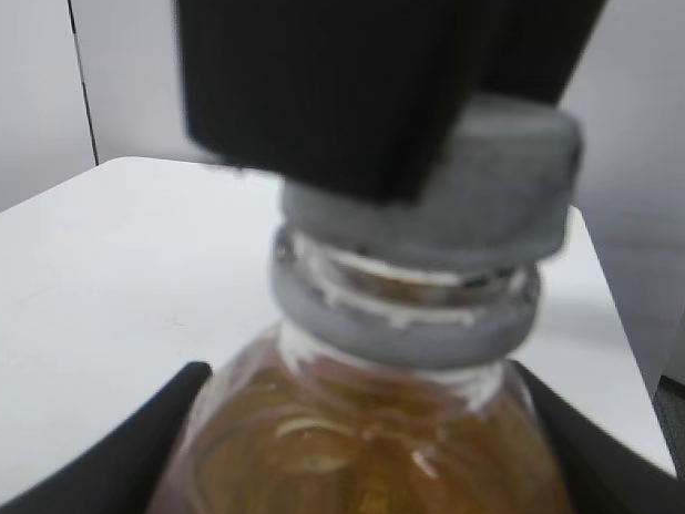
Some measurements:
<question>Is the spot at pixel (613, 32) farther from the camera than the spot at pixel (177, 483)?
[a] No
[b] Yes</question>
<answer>[b]</answer>
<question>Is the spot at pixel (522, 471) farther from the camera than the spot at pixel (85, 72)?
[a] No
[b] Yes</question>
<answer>[a]</answer>
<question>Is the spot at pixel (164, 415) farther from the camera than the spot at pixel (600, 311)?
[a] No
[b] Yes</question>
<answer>[a]</answer>
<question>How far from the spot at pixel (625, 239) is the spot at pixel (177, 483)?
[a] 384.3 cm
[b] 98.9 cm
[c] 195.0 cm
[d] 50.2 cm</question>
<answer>[d]</answer>
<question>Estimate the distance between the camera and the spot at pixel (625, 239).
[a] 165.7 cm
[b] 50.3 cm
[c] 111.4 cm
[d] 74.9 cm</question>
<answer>[b]</answer>
